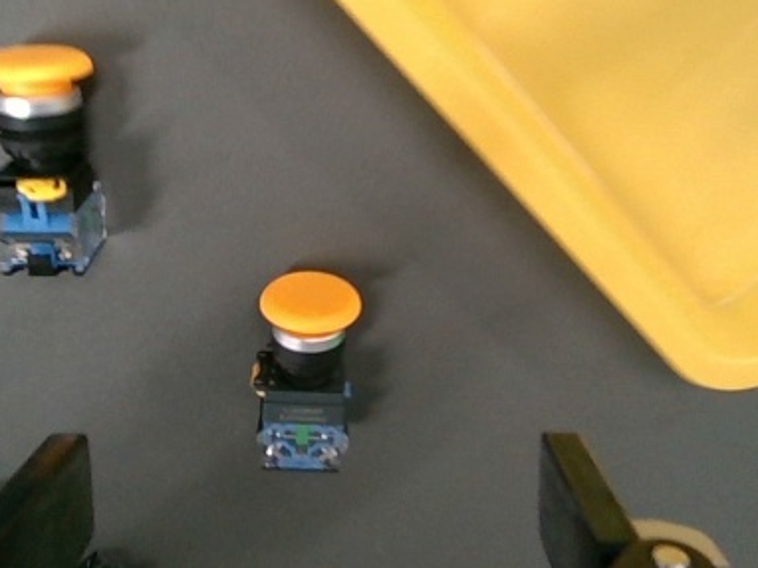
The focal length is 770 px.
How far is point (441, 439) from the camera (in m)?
0.348
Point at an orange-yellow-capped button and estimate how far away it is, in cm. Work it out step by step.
Location: (308, 304)
Opposite edges: (260, 303), (360, 303)
Apparent size = 360 - 260 = 100 px
Actual size ≈ 3.8 cm
Distance = focal length · actual size / apparent size = 770 · 3.8 / 100 = 29.3 cm
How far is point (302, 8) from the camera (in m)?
0.280
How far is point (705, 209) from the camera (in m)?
0.312
